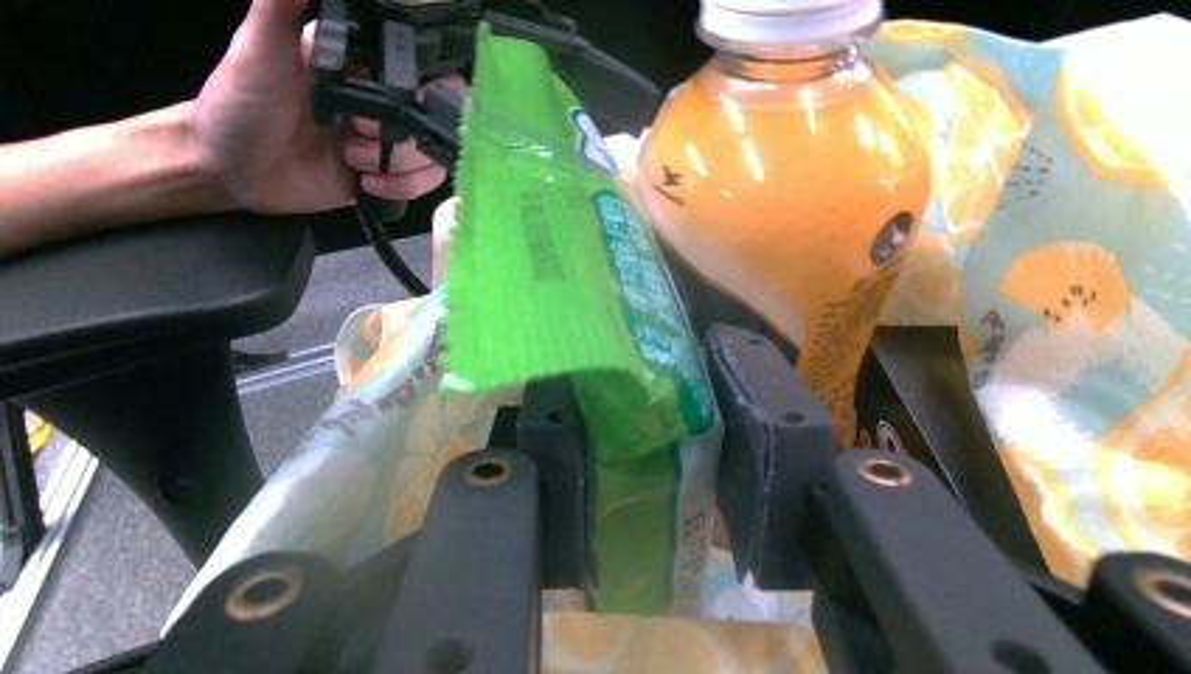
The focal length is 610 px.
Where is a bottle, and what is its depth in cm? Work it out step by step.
Location: (782, 178)
Endpoints: (639, 154), (910, 238)
Span in pixels = √((910 - 639)² + (238 - 154)²) = 284 px
Actual span ≈ 5.4 cm
Depth = focal length · actual span / span in pixels = 610 · 5.4 / 284 = 11.6 cm
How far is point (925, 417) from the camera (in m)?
0.159
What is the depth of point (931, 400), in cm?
16.2
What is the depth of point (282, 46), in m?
0.231
